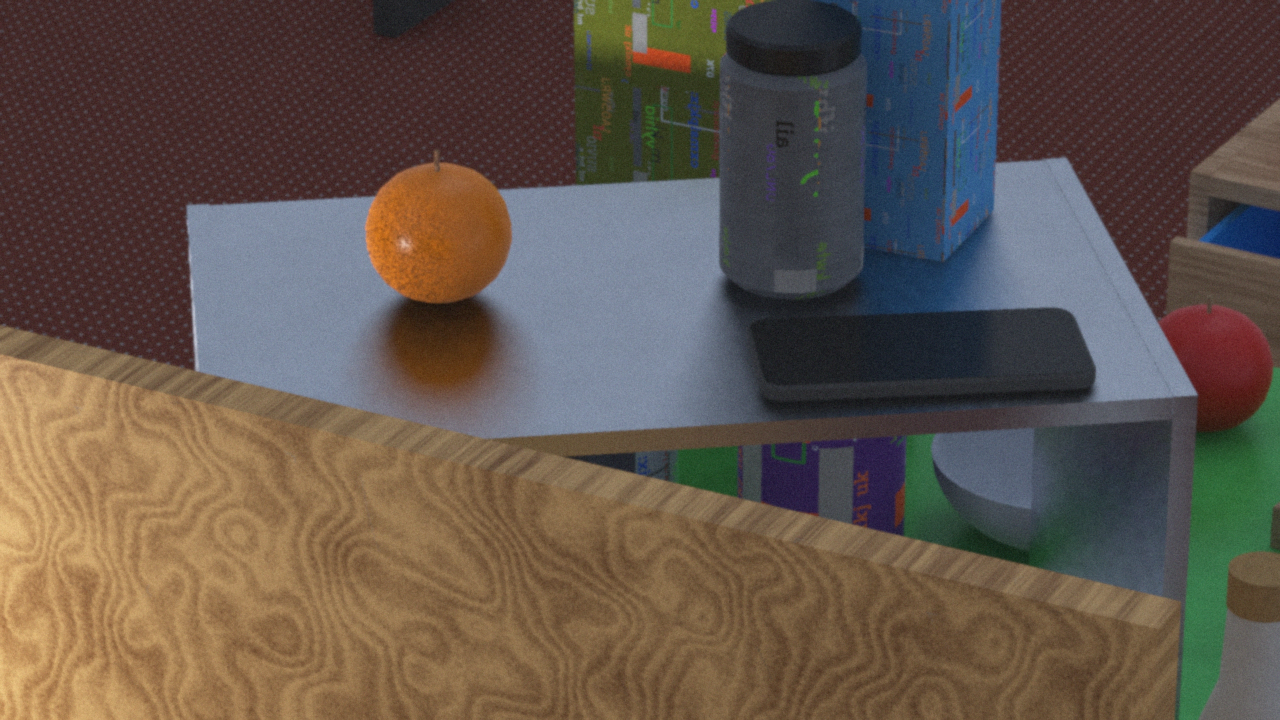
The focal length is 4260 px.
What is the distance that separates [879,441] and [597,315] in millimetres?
294

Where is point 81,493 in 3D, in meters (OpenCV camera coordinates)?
(-0.200, 0.048, 1.527)

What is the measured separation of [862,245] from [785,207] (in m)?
0.054

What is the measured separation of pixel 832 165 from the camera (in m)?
1.928

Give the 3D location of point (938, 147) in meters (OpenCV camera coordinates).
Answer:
(0.138, -0.098, 1.970)

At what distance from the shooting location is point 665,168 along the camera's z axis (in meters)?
2.320

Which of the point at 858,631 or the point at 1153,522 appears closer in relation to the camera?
the point at 858,631

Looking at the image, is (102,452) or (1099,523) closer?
(102,452)

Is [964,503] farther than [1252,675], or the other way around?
[964,503]

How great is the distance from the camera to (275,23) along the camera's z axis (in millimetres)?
5402

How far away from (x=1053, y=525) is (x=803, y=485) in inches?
5.43

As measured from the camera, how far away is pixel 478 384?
6.165 ft

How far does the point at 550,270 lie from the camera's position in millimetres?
1988

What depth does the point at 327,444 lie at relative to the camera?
146.4 cm

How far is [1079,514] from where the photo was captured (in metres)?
2.072

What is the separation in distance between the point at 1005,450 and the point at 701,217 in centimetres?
33.8

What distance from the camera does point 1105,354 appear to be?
1904 millimetres

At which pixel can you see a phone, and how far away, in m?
[919,354], 1.886 m
